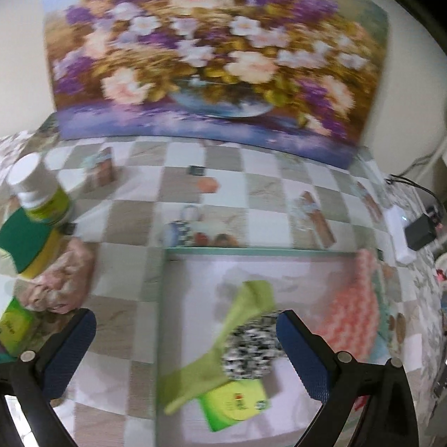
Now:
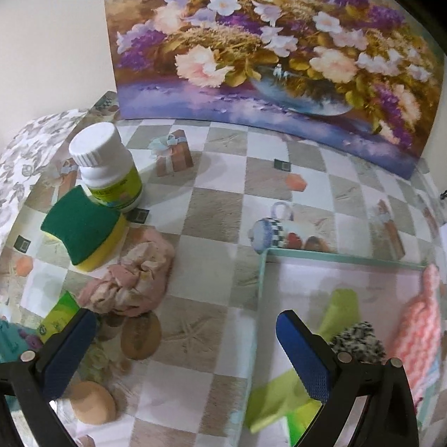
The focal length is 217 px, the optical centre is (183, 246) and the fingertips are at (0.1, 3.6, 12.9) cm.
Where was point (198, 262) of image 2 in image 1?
[114, 264]
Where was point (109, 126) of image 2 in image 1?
[35, 158]
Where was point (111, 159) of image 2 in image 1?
[39, 185]
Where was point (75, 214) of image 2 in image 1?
[18, 231]
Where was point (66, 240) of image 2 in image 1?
[12, 253]
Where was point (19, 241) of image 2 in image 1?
out of view
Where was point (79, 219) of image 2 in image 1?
[21, 235]
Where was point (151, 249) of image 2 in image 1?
[73, 256]
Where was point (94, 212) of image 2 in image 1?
[32, 228]
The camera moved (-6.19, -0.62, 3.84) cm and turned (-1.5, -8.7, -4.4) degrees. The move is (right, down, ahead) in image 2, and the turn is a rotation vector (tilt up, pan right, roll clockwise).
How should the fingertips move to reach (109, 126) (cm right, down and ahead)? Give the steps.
In image 1: (35, 158)
Lens distortion: too large to triangulate
Estimated depth: about 17.9 cm
Right of the camera: about -7.3 cm
Down from the camera: about -11.8 cm
Offset = (right, down, depth) - fingertips = (-7.3, -11.8, 17.9) - (0.1, 3.6, 12.9) = (-7.4, -15.4, 5.0) cm
Between the fingers? no
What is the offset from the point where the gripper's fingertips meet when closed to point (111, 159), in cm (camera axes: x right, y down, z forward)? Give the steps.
In image 1: (39, 185)
Lens distortion: too large to triangulate
Estimated depth: about 18.6 cm
Right of the camera: about -6.9 cm
Down from the camera: about -8.3 cm
Offset = (right, down, depth) - fingertips = (-6.9, -8.3, 18.6) - (0.1, 3.6, 12.9) = (-7.0, -11.9, 5.7) cm
Between the fingers? no
